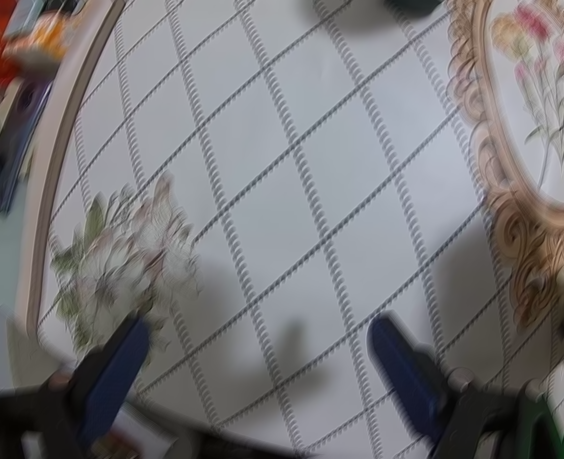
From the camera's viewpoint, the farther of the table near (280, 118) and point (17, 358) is point (17, 358).
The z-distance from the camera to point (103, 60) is 21.3 cm.
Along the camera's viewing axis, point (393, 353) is 9.2 cm out.
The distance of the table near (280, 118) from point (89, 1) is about 25.0 cm.
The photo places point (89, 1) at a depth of 19.5 cm.
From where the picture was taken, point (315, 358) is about 18.9 cm away.
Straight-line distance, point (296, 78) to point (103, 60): 18.5 cm.
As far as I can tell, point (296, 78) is 19.2 cm from the camera.
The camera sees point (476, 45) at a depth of 17.4 cm.
